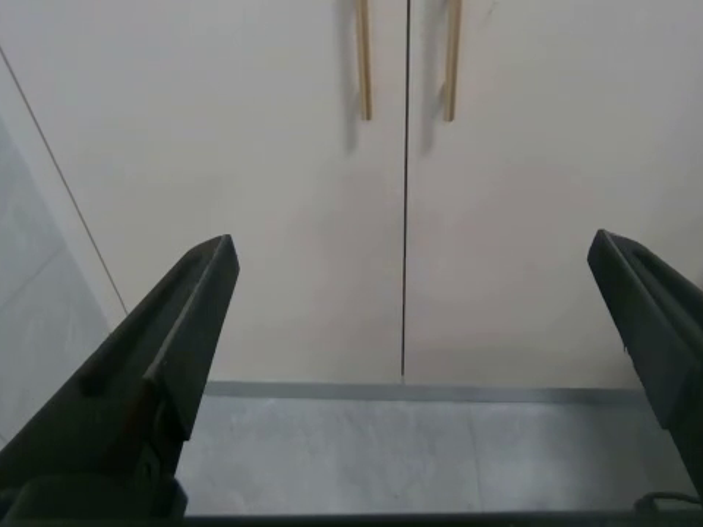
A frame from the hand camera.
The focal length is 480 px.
depth reading for the spot at pixel (460,94) (cm):
43.2
measured depth of the spot at pixel (21,249) (cm):
51.4
depth of the spot at pixel (37,359) (cm):
54.4
3D distance between the spot at pixel (21,249) and the spot at pixel (210,91) (cm):
26.3
closer: the spot at pixel (536,330) or the spot at pixel (10,415):
spot at pixel (10,415)
the spot at pixel (210,91) distance from viewpoint (cm):
44.8
Distance (the spot at pixel (460,94), the spot at pixel (37,359)) (cm):
52.4
distance between the spot at pixel (492,337) and the spot at pixel (536,330) (cm):
5.8
